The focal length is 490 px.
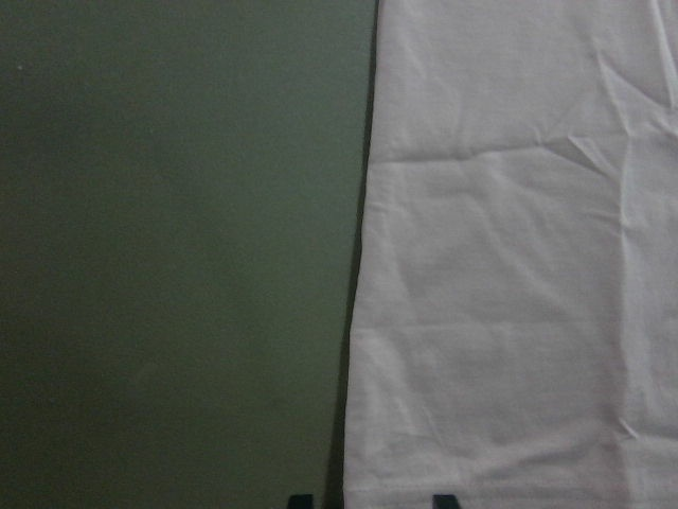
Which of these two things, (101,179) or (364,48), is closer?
(101,179)

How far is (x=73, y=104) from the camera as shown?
15.9 centimetres

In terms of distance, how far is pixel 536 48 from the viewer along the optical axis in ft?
0.640

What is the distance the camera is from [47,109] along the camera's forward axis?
15.8 centimetres

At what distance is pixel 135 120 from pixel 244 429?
0.108 meters

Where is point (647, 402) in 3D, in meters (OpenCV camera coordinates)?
(0.118, 0.056, 0.188)

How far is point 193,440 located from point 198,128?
4.02 inches

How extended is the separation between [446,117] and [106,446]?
0.527 feet

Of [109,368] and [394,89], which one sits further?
[394,89]

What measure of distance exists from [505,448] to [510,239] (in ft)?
0.248

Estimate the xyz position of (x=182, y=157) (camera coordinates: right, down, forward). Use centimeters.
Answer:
(-5.2, -3.3, 16.5)

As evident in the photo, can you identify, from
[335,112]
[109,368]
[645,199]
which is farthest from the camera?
[645,199]

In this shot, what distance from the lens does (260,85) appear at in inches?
6.78

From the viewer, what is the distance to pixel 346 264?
172 millimetres

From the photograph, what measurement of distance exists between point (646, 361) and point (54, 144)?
225mm

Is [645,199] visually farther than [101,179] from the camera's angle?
Yes

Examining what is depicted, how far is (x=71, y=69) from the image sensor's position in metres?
0.160

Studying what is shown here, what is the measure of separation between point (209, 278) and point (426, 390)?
84mm

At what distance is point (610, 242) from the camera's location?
19.2 centimetres

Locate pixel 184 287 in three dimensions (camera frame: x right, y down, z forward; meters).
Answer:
(-0.050, 0.010, 0.160)

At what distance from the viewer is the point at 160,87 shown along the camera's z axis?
0.543 feet

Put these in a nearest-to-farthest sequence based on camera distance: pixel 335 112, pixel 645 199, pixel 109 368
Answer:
pixel 109 368
pixel 335 112
pixel 645 199

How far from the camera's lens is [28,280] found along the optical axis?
0.497ft
